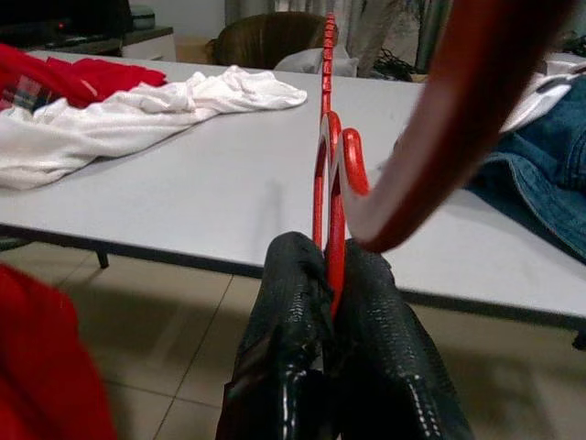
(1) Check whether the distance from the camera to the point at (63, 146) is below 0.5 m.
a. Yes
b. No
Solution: a. Yes
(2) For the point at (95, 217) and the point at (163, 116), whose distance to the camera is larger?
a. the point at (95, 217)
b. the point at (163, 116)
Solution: b. the point at (163, 116)
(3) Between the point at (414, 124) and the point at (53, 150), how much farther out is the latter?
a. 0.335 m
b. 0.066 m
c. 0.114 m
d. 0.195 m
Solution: a. 0.335 m
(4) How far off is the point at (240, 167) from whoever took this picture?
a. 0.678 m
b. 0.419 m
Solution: b. 0.419 m
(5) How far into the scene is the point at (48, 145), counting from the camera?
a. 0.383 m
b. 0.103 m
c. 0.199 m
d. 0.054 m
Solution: a. 0.383 m
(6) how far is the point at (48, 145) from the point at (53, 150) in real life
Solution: 0.007 m
